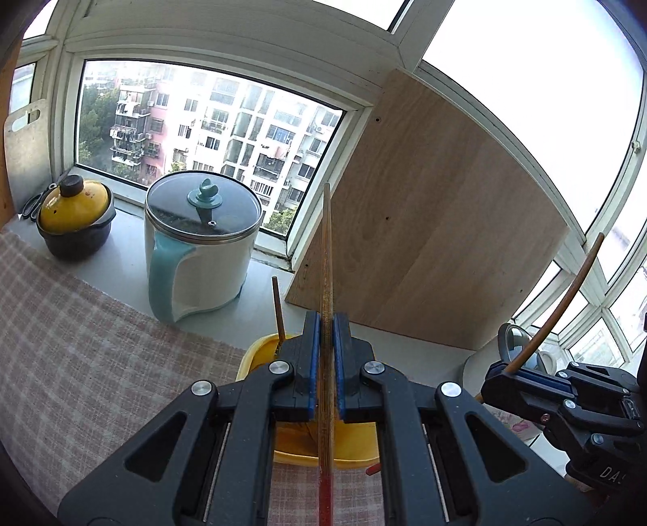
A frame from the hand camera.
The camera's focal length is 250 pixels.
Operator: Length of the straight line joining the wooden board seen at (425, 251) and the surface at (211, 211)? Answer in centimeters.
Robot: 33.1cm
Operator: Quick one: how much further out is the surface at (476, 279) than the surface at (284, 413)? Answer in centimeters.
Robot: 36.2cm
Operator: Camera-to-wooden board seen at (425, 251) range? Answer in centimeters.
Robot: 39.2cm
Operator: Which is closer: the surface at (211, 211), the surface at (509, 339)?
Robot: The surface at (211, 211)
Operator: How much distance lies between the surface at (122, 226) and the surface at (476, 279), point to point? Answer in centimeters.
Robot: 70.9cm
